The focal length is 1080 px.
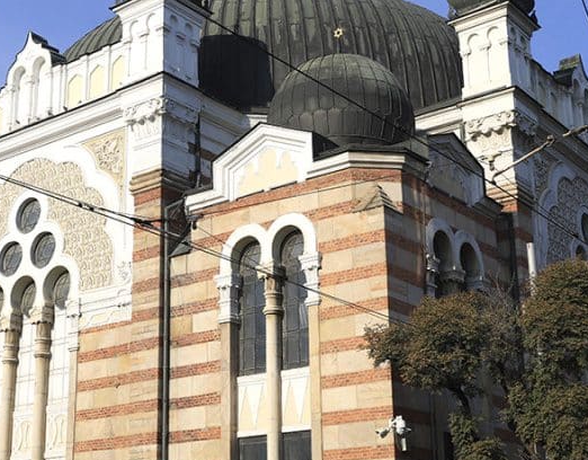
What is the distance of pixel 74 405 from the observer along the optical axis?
83.1 ft

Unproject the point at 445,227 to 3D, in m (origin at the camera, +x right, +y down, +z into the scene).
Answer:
(3.31, -0.06, 23.61)

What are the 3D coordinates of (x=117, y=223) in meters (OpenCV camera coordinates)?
(-4.29, -0.15, 26.04)

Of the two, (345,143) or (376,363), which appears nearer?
(376,363)

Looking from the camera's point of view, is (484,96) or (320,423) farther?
(484,96)

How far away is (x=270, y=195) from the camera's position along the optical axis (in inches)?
931

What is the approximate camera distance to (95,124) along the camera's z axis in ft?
90.1

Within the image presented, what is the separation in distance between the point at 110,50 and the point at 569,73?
13.3 meters

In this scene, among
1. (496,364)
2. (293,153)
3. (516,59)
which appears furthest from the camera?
(516,59)

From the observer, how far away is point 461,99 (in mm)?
27965

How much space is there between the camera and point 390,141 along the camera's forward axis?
81.4ft

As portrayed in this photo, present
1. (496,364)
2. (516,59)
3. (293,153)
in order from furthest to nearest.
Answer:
(516,59)
(293,153)
(496,364)

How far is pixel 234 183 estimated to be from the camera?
80.2 ft

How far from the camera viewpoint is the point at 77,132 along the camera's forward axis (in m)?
27.8

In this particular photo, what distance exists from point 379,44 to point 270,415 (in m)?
13.7

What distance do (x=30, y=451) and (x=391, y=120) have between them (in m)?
11.8

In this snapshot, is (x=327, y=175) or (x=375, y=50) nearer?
(x=327, y=175)

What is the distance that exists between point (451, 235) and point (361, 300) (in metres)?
3.29

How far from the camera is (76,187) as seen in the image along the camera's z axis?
27.4m

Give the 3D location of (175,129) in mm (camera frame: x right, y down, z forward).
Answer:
(-2923, -2480, 26330)

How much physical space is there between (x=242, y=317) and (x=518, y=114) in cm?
902

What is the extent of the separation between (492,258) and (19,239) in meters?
12.1

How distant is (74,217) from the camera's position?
27000mm
